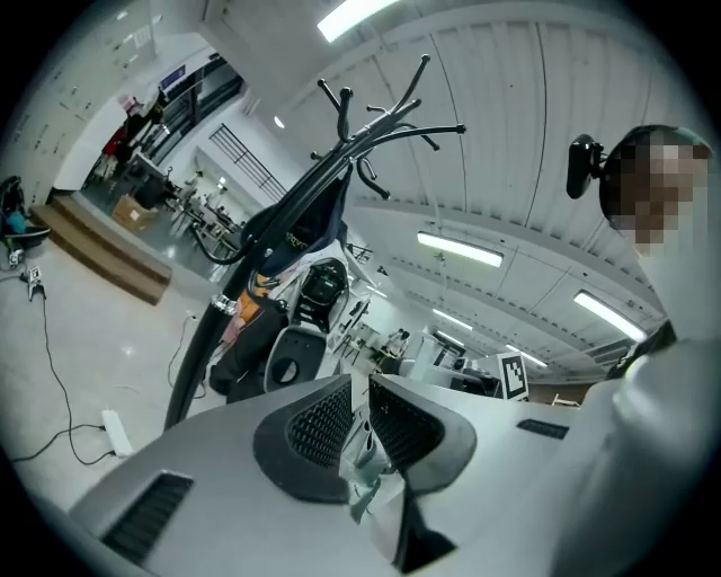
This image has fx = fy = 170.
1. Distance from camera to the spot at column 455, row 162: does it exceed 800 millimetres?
yes
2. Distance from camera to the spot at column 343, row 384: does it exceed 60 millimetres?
yes
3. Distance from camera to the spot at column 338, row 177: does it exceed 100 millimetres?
yes
